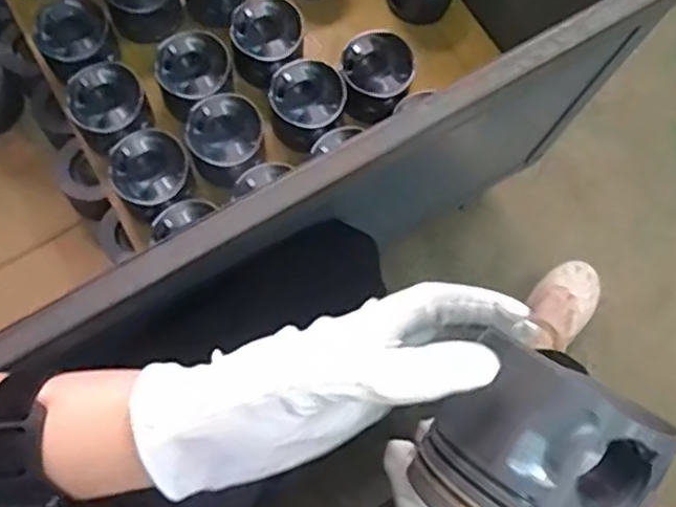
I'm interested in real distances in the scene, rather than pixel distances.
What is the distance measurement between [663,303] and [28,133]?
100.6 centimetres

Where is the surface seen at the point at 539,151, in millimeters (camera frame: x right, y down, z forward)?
(268, -137, 924)

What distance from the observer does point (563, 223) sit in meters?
1.193

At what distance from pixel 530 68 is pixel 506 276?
727 millimetres

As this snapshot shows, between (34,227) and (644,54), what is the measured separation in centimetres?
107.7

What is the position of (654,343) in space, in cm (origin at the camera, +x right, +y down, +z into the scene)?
(49.8, 14.0, 111.3)

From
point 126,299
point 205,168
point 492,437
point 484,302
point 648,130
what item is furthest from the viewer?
point 648,130

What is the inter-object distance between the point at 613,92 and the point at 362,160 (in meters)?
0.955

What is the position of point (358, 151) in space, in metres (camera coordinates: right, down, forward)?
(0.014, -0.069, 0.462)

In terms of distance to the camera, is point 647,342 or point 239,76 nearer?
point 239,76

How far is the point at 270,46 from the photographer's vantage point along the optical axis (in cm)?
84.0

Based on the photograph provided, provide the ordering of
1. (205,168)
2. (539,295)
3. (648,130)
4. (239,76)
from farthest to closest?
(648,130), (539,295), (239,76), (205,168)

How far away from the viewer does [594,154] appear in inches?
48.67

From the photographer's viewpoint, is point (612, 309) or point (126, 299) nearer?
point (126, 299)

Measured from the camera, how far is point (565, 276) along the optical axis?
1.093 metres

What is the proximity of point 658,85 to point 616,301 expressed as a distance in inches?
16.44

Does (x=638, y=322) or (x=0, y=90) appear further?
(x=638, y=322)

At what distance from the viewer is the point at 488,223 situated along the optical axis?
1.167 metres

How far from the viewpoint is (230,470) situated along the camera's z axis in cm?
30.2

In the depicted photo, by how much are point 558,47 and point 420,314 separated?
0.277m

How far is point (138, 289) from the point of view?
17.02 inches

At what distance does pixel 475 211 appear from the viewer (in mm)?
1156

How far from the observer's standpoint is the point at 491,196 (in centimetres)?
116.7
